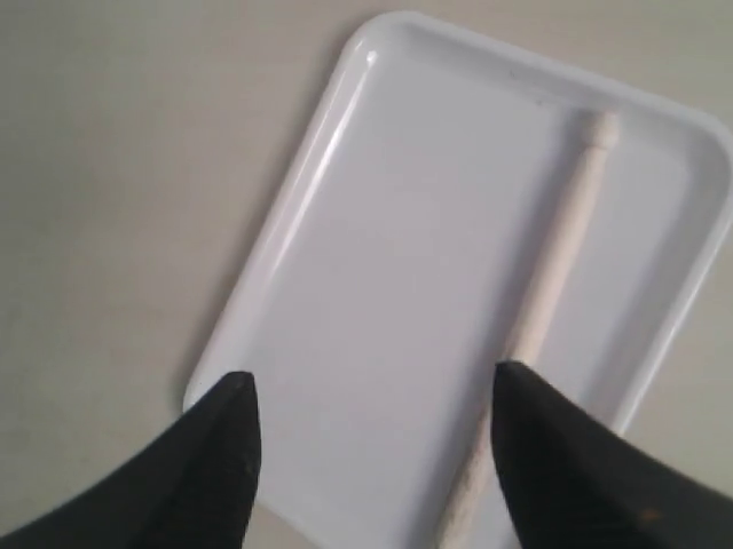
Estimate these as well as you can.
Seen from the wrist camera, the drumstick is offset from the fingertips by 9.2 centimeters right.
To be level with the drumstick, the gripper must still advance 14.5 centimeters.
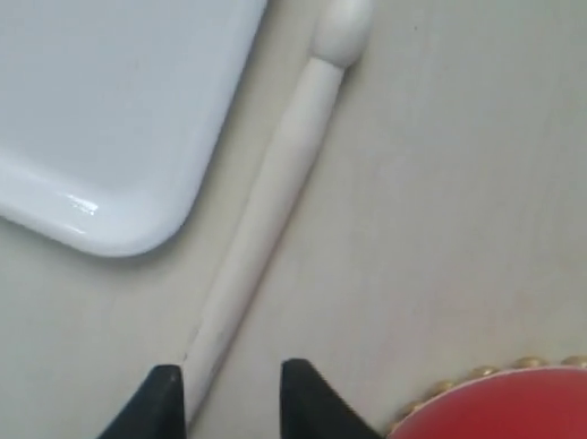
Seen from the wrist camera, the drumstick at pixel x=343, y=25 is offset from the fingertips by 3.1 centimeters right.
To be level with the drumstick, the gripper must still advance 5.9 centimeters.
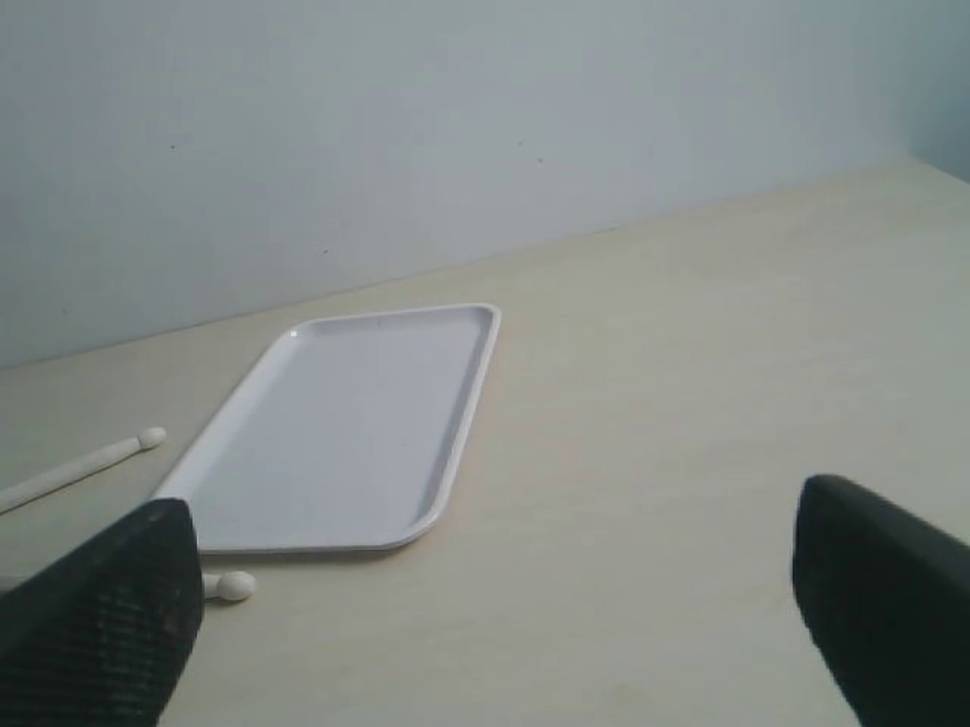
Seen from the wrist camera, the tray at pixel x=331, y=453 is offset from the fingertips by 9.6 centimeters left.
To be level with the tray, the gripper must still advance 32.9 centimeters.
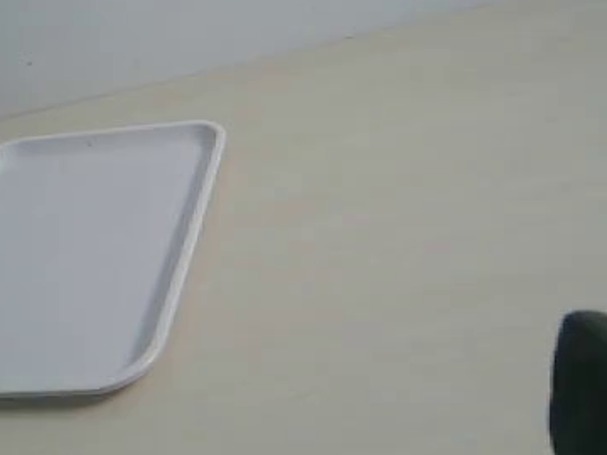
Seen from the wrist camera, the tray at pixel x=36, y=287 is offset from the fingertips by 9.6 centimeters left.
To be level with the tray, the gripper must still advance 33.0 centimeters.
